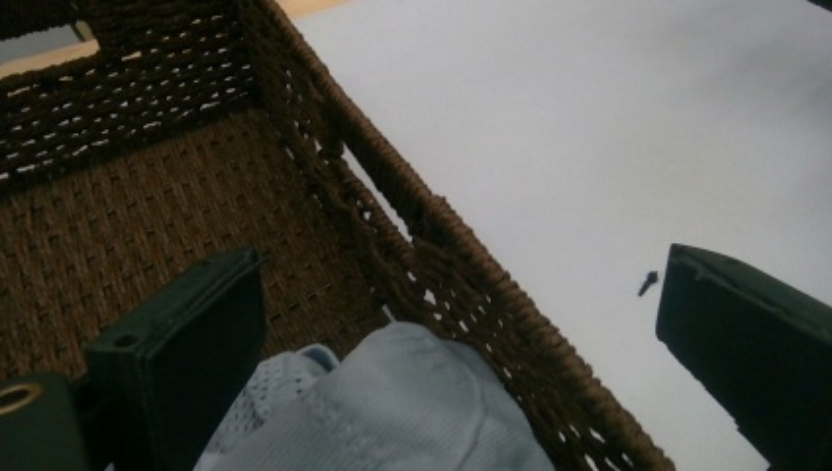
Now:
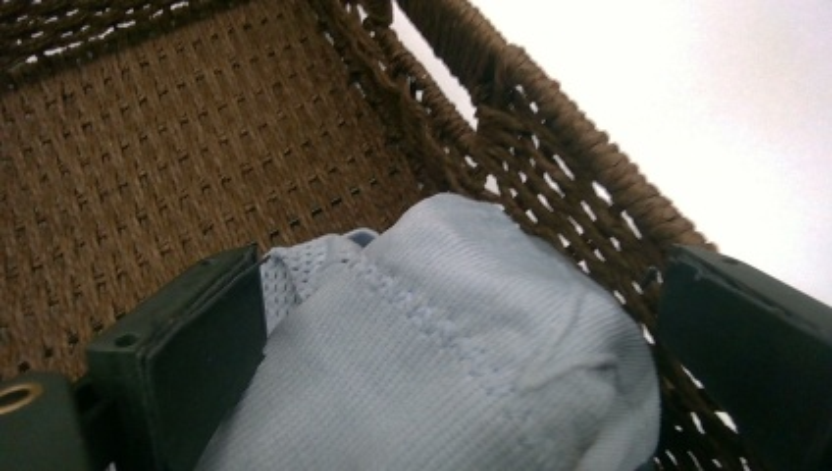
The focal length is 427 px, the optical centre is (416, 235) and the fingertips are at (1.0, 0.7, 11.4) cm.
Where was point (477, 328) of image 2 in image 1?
[400, 454]
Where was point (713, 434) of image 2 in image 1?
out of view
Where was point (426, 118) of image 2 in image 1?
[373, 237]
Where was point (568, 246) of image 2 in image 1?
[492, 355]
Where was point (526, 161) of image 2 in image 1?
[454, 283]
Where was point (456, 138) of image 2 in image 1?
[398, 256]
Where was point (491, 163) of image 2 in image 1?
[427, 281]
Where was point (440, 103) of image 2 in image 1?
[384, 225]
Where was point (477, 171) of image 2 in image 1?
[417, 286]
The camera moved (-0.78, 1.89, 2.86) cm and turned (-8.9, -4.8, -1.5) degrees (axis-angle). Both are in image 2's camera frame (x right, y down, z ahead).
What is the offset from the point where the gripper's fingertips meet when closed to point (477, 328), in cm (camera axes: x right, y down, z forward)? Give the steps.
Match in image 1: (400, 454)
Lens distortion: small
Corrected for the turn = (400, 454) rotated by (8.9, 4.8, 1.5) degrees = (431, 376)
Disparity in y = 376 - 328 = 48 px
Pixels from centre = 376 - 235 = 141 px
Depth = (focal length * move down - pixels from centre * move ahead) / disparity = (427 * 1.89 - 141 * 2.86) / 48 = (807.03 - 403.26) / 48 = 403.77 / 48 = 8.4 cm
Right of the camera = (x - centre x) * depth / focal length = (477 - 416) * 8.4 / 427 = 1.2 cm
Down from the camera = (y - centre y) * depth / focal length = (328 - 235) * 8.4 / 427 = 1.8 cm
From the fingertips = (right, down, depth) - fingertips = (1.2, 1.8, 8.4) - (1.0, 0.7, 11.4) = (0.2, 1.1, -3.0) cm
Between the fingers? maybe
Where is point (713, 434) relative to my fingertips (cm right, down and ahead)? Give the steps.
Match in image 1: out of view, so can't triangulate
Depth ≈ 12.3 cm
Right of the camera = (x - centre x) * depth / focal length = (713 - 416) * 12.3 / 427 = 8.6 cm
Down from the camera = (y - centre y) * depth / focal length = (434 - 235) * 12.3 / 427 = 5.7 cm
From the fingertips = (right, down, depth) - fingertips = (8.6, 5.7, 12.3) - (1.0, 0.7, 11.4) = (7.6, 5.0, 0.9) cm
Between the fingers? no
